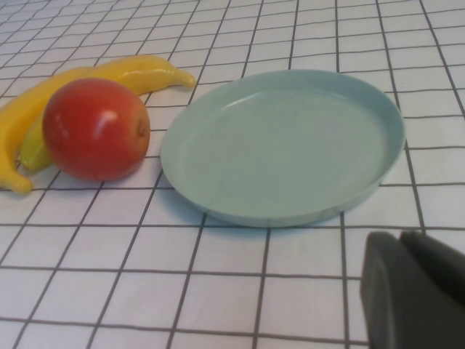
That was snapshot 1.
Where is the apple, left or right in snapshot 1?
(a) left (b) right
(a)

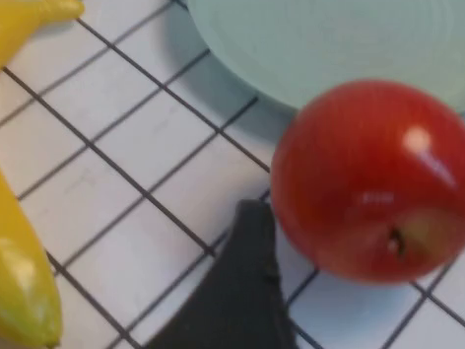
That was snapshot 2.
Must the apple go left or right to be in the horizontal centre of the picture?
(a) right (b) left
(b)

